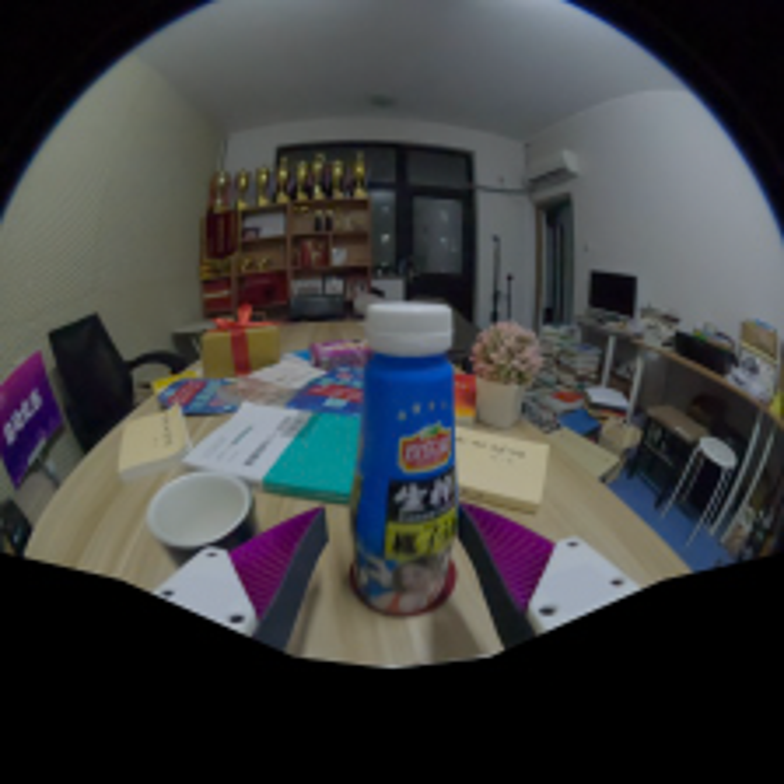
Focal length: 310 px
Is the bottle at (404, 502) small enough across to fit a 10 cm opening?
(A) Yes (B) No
(A)
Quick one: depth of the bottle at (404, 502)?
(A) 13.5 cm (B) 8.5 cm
(A)
